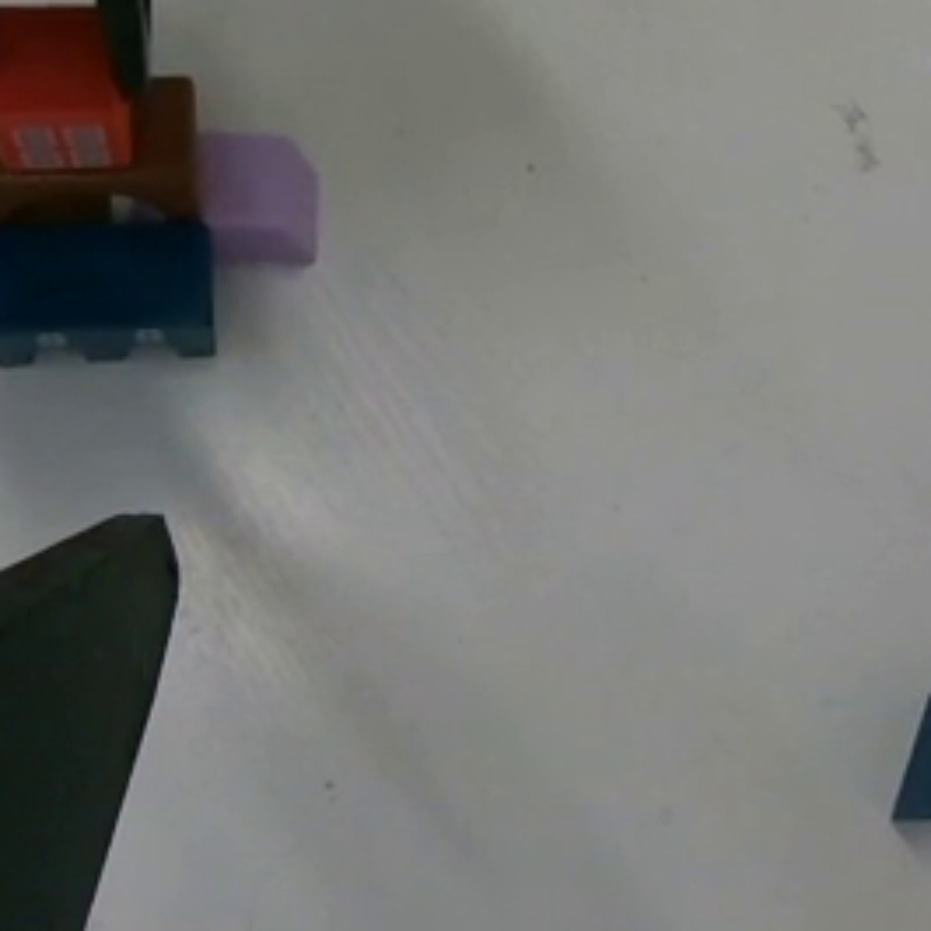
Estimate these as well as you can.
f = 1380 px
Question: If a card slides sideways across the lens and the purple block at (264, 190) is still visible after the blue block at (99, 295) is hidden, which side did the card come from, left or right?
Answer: left

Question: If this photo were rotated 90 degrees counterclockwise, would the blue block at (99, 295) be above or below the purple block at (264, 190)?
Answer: below

